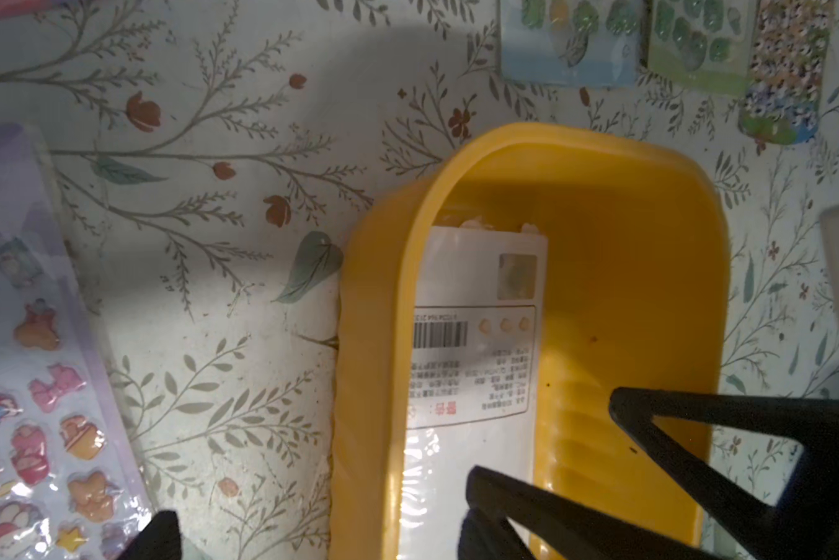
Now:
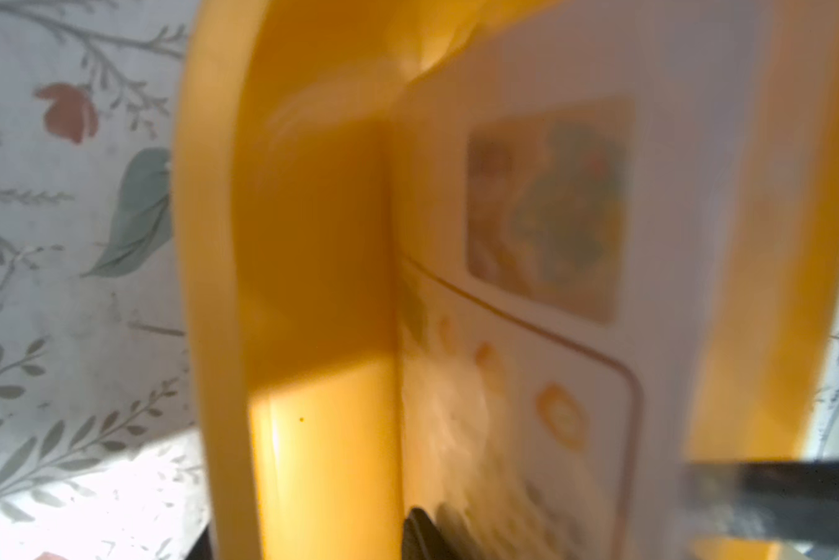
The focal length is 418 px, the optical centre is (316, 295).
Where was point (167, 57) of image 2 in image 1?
[328, 182]
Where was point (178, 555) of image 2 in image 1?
[299, 495]
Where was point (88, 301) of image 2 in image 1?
[272, 316]
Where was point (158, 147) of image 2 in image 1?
[318, 230]
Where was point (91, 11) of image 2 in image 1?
[295, 159]
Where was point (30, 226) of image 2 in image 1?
[250, 271]
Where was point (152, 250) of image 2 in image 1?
[308, 289]
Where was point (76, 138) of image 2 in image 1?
[279, 224]
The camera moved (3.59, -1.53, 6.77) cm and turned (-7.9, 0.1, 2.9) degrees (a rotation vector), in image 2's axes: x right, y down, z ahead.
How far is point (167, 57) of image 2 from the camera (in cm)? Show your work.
Same point in image 1: (328, 182)
Lens distortion: small, but non-square pixels can throw off triangulation
Estimated depth ~ 9.5 cm
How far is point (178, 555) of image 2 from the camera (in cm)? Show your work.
Same point in image 1: (299, 495)
Lens distortion: small, but non-square pixels can throw off triangulation
Estimated depth ~ 12.1 cm
